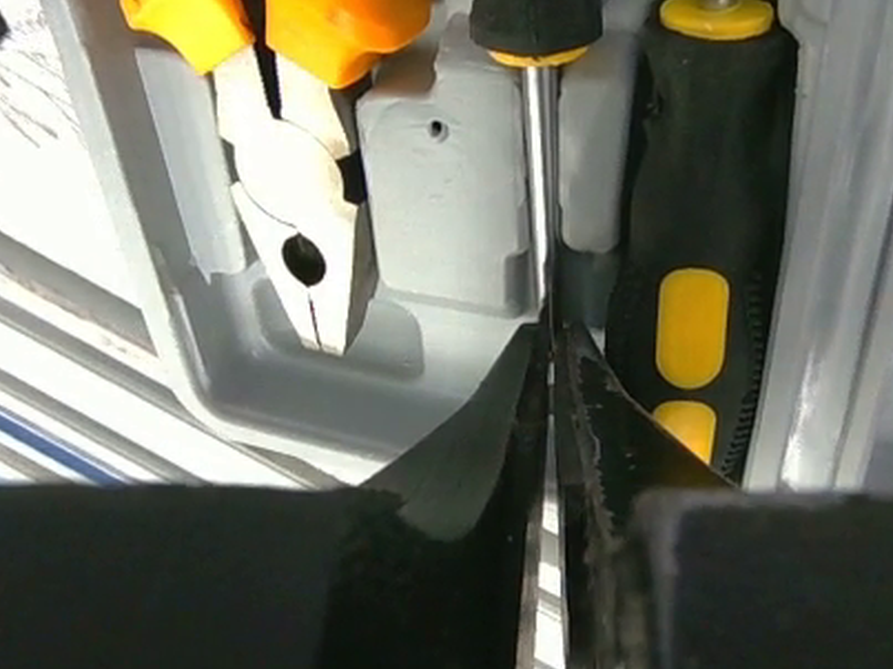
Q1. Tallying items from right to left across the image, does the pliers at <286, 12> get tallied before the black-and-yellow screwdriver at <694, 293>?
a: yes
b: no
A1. b

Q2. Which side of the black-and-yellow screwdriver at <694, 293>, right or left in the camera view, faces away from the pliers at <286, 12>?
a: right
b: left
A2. a

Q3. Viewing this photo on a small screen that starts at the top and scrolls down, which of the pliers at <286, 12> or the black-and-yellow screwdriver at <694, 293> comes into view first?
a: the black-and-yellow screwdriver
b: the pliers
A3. b

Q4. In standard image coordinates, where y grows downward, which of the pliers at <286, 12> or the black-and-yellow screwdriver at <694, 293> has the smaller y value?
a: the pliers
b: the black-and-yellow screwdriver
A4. a

